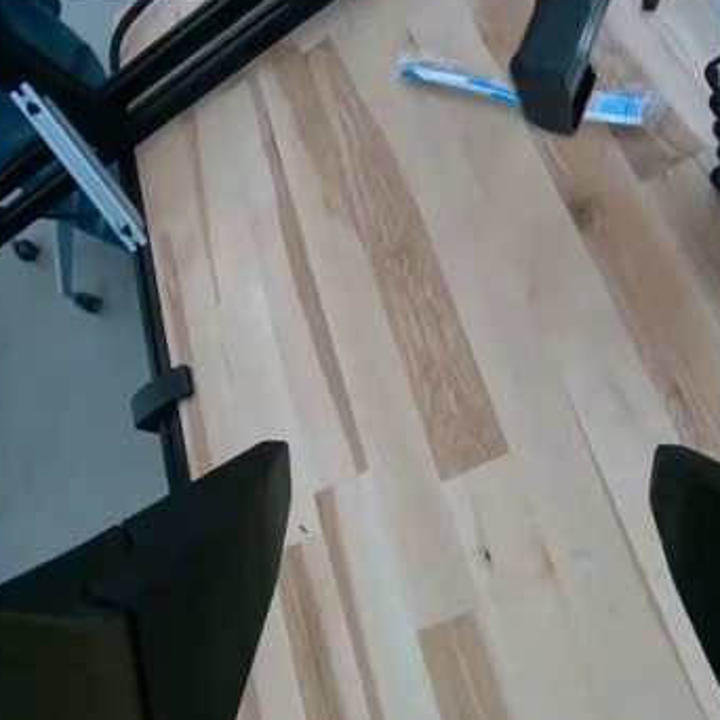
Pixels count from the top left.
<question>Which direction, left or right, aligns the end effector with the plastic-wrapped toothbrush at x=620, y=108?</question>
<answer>right</answer>
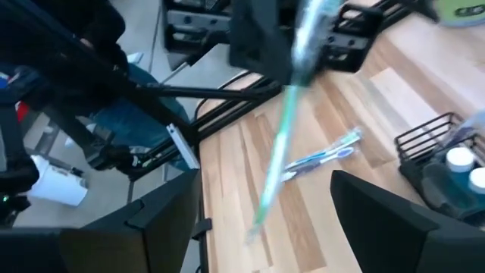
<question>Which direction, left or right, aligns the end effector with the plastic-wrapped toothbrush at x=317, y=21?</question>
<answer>right</answer>
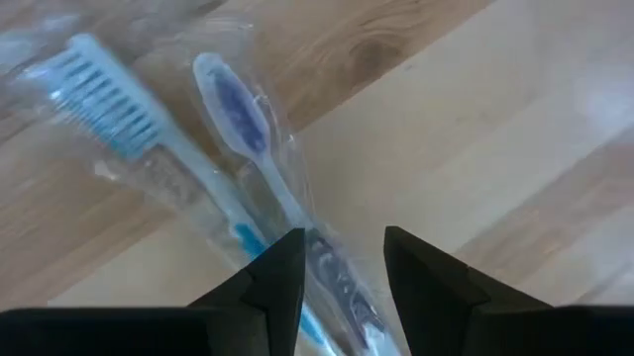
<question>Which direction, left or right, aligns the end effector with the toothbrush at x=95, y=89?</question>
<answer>left</answer>
